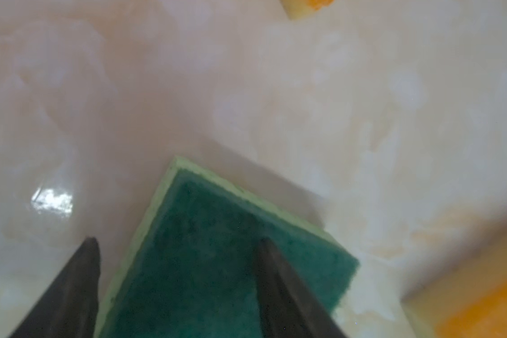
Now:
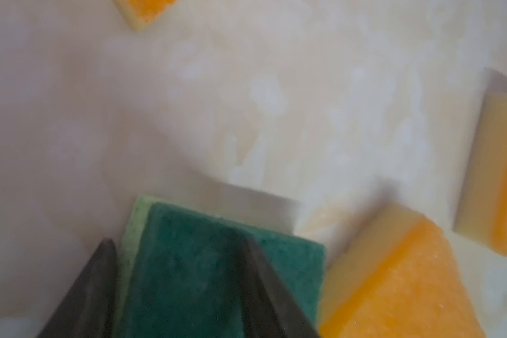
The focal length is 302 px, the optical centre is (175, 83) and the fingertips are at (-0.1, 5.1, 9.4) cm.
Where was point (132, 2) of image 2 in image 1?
out of view
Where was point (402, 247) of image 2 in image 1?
out of view
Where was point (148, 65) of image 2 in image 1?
[298, 50]
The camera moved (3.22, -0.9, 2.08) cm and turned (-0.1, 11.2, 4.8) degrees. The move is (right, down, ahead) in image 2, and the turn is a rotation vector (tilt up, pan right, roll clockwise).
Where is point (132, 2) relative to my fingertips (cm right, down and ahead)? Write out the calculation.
Match in image 1: out of view, so can't triangulate
Estimated depth ≈ 8.0 cm
Right of the camera ≈ -1.1 cm
Down from the camera ≈ -2.0 cm
From the fingertips = (right, down, depth) − fingertips = (-1.1, -2.0, 8.0) − (-0.1, 5.1, 9.4) = (-1.0, -7.1, -1.4) cm
Between the fingers? no
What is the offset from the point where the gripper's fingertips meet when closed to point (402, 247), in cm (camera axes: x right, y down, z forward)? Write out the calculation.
Match in image 1: out of view, so can't triangulate
Estimated depth ≈ 12.2 cm
Right of the camera ≈ 9.3 cm
Down from the camera ≈ 6.2 cm
From the fingertips = (right, down, depth) − fingertips = (9.3, 6.2, 12.2) − (-0.1, 5.1, 9.4) = (9.4, 1.1, 2.8) cm
Between the fingers? no
